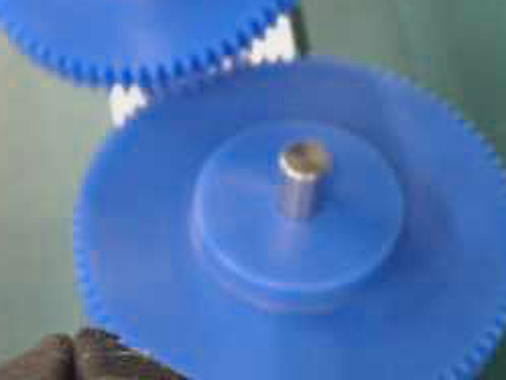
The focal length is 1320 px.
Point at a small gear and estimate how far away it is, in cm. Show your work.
Location: (338, 315)
Edge pixels: (124, 127), (492, 348)
Size in pixels = sqrt((492 - 124)**2 + (348 - 127)**2) = 429 px
Real size ~ 11.3 cm
Distance = focal length * real size / size in pixels = 1320 * 11.3 / 429 = 34.8 cm
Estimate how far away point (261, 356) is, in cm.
32.9
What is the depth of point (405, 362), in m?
0.33
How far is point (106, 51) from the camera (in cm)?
33.1
